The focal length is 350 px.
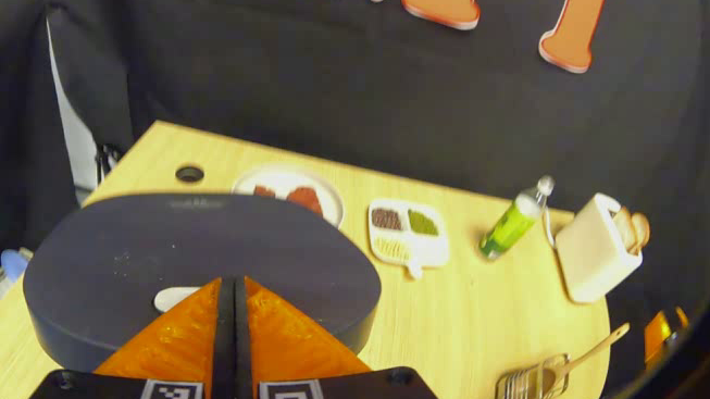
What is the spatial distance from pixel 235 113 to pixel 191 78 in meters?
0.13

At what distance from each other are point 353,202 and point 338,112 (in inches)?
8.31

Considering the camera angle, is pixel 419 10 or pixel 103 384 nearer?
pixel 103 384

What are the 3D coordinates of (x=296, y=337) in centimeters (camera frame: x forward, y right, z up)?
(10.6, -1.5, -5.2)

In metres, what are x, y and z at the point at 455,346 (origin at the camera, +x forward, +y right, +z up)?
(0.487, 0.176, -0.257)

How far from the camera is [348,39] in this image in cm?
58.0

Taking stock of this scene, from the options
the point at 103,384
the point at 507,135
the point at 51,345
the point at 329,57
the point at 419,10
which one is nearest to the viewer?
the point at 103,384

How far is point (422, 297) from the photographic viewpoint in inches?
21.46

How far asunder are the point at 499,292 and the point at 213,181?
589 millimetres

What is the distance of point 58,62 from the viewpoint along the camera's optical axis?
1.977 ft

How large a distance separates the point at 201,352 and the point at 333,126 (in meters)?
0.67

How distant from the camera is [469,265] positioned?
2.086 feet

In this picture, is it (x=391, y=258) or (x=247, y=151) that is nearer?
(x=391, y=258)

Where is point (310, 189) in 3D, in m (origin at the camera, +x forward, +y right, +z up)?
(0.626, -0.081, 0.020)

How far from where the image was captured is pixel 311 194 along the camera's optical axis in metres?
0.62

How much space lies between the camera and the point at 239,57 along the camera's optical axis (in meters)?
0.61

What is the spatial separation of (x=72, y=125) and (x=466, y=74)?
1.15 m

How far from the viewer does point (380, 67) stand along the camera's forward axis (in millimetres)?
622

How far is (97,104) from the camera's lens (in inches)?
30.05

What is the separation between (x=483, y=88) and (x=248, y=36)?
49.3 centimetres

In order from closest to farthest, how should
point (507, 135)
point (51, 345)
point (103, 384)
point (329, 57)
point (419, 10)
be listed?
point (103, 384)
point (51, 345)
point (419, 10)
point (329, 57)
point (507, 135)

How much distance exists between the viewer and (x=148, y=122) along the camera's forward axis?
79.0 centimetres
